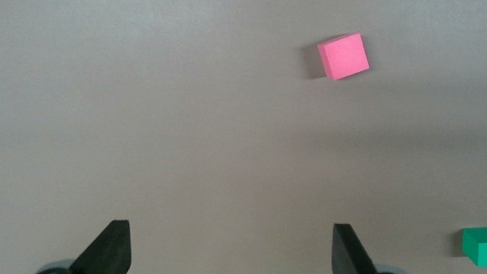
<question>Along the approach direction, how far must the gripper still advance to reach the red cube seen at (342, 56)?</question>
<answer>About 39.7cm along the axis.</answer>
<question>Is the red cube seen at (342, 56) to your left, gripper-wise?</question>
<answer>Nope.</answer>
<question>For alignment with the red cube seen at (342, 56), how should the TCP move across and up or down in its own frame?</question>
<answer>Move the gripper 15.2cm right and 11.7cm up.</answer>
